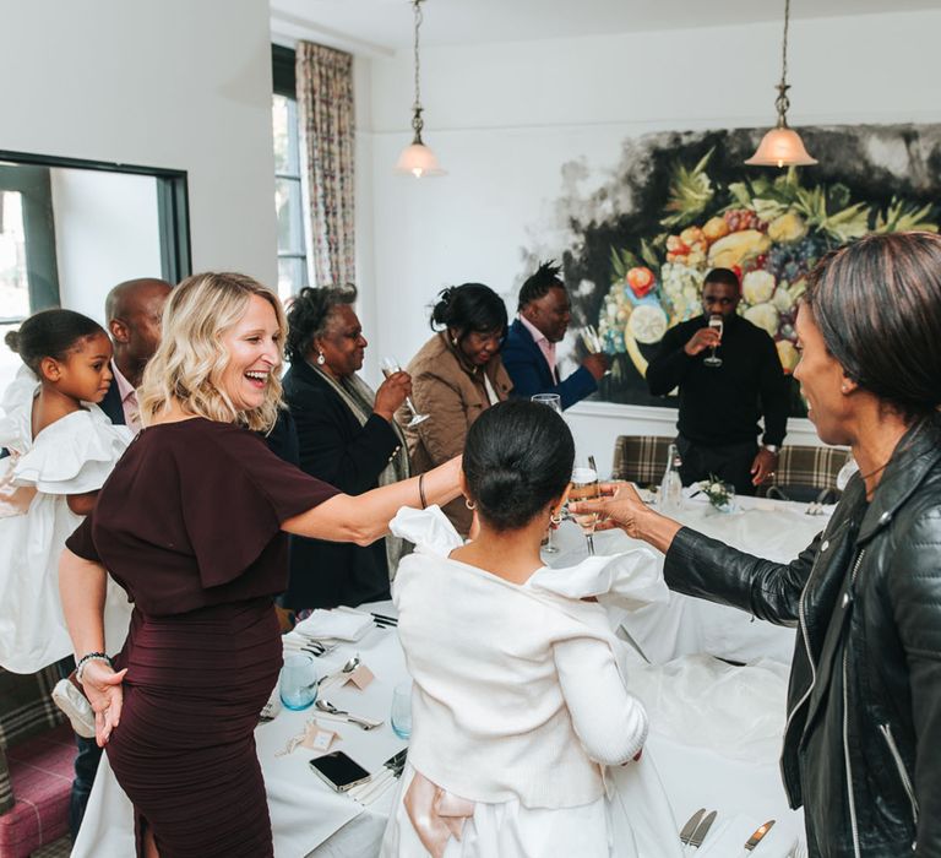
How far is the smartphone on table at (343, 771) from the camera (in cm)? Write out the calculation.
Edge pixels: (309, 762), (370, 779)
Actual size across the line of sight ≈ 12.4 cm
Size in the image = √((370 - 309)² + (779 - 762)²) = 63 px
Focal length ≈ 920 px
Depth = focal length × actual size / size in the image = 920 × 12.4 / 63 = 181.1 cm
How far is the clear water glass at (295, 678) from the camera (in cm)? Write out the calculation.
Edge pixels: (299, 652), (299, 711)
Actual size across the line of sight ≈ 13.4 cm
Size in the image = 711 - 652 = 59 px
Depth = focal length × actual size / size in the image = 920 × 13.4 / 59 = 208.9 cm
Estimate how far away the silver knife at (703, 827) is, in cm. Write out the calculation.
Edge pixels: (712, 810), (693, 846)
Actual size across the line of sight ≈ 7.4 cm
Size in the image = √((712 - 693)² + (846 - 810)²) = 41 px
Depth = focal length × actual size / size in the image = 920 × 7.4 / 41 = 166.0 cm
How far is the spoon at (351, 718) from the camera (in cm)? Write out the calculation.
Edge pixels: (314, 703), (379, 727)
Actual size across the line of sight ≈ 15.2 cm
Size in the image = √((379 - 314)² + (727 - 703)²) = 69 px
Depth = focal length × actual size / size in the image = 920 × 15.2 / 69 = 202.7 cm
